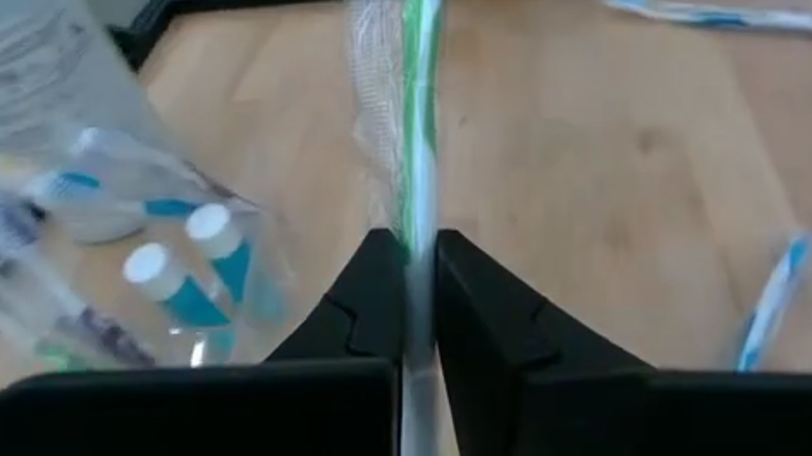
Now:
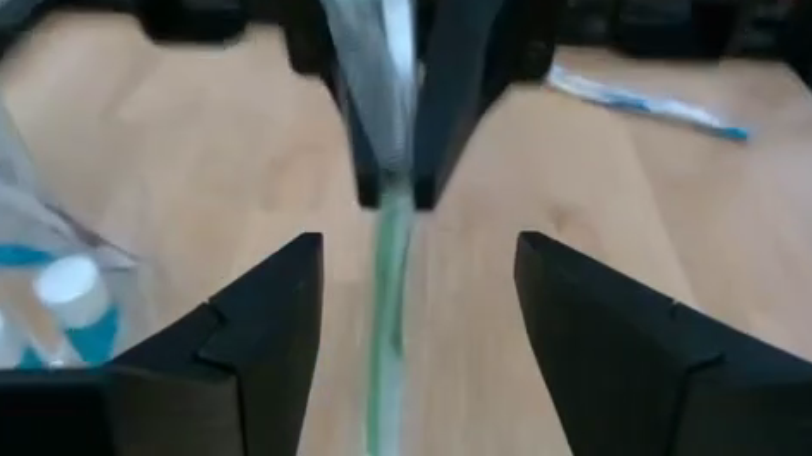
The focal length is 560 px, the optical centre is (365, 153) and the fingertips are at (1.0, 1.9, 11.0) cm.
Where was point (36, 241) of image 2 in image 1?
[185, 195]
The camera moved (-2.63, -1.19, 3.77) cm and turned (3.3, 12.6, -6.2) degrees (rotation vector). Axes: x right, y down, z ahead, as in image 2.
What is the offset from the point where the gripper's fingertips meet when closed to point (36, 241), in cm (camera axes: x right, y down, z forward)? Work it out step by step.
Match in image 1: (185, 195)
Lens distortion: small
Without the rotation = (185, 195) rotated by (-3.3, -12.6, 6.2) degrees = (29, 205)
Disparity in y = 205 - 241 = -36 px
Pixels from centre = 205 - 153 = 52 px
Depth = (focal length * move down - pixels from centre * move ahead) / disparity = (560 * (-1.19) - 52 * 3.77) / (-36) = (-666.4 - 196.04) / (-36) = -862.44 / (-36) = 24.0 cm
Right of the camera ~ -14.3 cm
Down from the camera ~ 3.8 cm
Offset = (right, down, depth) - fingertips = (-14.3, 3.8, 24.0) - (1.0, 1.9, 11.0) = (-15.3, 1.9, 13.0) cm
Between the fingers? no
